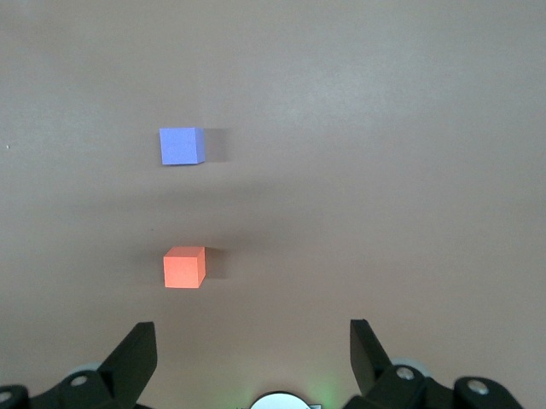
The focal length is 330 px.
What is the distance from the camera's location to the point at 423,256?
25.38 inches

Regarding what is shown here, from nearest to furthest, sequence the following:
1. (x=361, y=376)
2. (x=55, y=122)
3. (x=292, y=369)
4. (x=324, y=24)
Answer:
1. (x=361, y=376)
2. (x=324, y=24)
3. (x=55, y=122)
4. (x=292, y=369)

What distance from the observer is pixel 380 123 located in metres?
0.591

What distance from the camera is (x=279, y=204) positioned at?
0.629 m

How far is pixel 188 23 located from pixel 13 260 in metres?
0.585

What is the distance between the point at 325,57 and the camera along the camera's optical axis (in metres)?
0.568

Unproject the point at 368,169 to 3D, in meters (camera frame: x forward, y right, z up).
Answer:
(0.609, 0.171, 0.068)

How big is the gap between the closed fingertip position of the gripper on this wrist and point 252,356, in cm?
60.4

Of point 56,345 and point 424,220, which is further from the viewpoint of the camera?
point 56,345

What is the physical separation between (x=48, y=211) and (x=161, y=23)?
0.420 meters

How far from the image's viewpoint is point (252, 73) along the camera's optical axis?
577 mm

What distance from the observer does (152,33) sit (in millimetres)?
566

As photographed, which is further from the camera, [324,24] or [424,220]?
[424,220]

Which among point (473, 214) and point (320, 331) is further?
point (320, 331)

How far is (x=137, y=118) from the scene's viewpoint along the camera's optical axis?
0.599 meters

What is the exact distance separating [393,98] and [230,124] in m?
0.293

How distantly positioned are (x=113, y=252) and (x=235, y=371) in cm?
36.3

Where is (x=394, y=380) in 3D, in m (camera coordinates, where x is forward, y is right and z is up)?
(0.100, 0.037, -0.054)

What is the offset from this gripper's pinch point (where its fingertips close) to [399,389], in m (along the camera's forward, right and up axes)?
(-0.067, 0.048, 0.005)

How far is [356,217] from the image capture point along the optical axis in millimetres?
631

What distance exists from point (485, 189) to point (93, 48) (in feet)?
2.477

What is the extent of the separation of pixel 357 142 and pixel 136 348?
0.541 metres

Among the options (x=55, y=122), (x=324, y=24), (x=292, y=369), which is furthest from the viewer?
(x=292, y=369)

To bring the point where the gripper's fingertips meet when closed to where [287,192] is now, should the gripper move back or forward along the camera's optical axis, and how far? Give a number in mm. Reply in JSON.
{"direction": "forward", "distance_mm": 460}

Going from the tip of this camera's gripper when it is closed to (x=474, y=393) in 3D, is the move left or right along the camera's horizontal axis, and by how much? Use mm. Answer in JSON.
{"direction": "right", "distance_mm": 67}

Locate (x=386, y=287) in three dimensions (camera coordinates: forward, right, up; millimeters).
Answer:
(661, 223, -164)

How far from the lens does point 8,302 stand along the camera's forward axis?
692 millimetres
